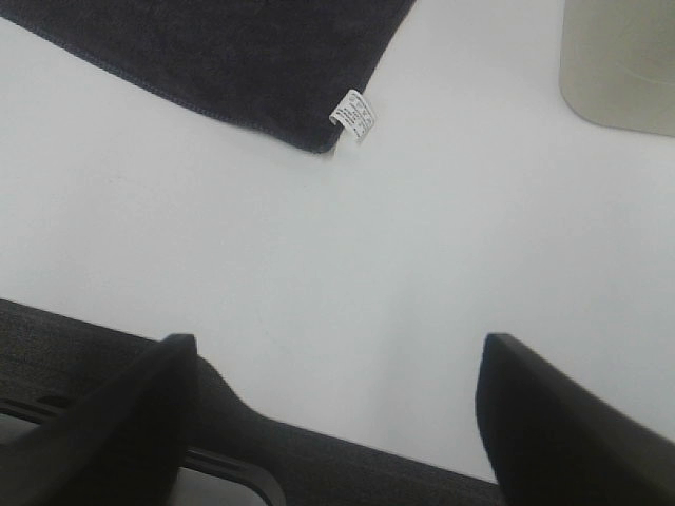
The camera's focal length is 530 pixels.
When point (x=613, y=442) and point (x=94, y=241) are compared by distance to the camera, the closer is point (x=613, y=442).
Point (x=269, y=287) lies at roughly 32.2cm from the camera.
Point (x=42, y=279) sits 32.2cm from the camera.
Relative to the camera, point (x=306, y=60) sits at a depth of 35.9cm.
By my estimate, point (x=517, y=111) is 35.5cm from the camera.
In this image, the depth of point (x=349, y=226) is roughly 33.3cm.
